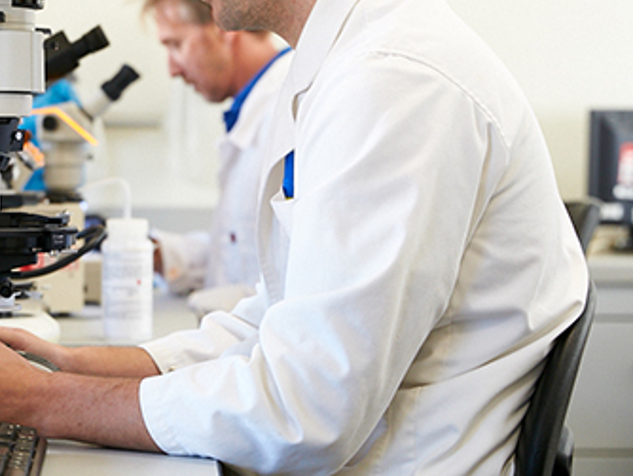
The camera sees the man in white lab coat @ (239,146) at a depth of 2.59 metres.
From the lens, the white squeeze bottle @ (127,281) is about 2.00 metres away.
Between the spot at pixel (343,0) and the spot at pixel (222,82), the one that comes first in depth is the spot at pixel (343,0).
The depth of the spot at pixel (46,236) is 1.45 metres.
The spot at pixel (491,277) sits 1.35 metres from the camera.
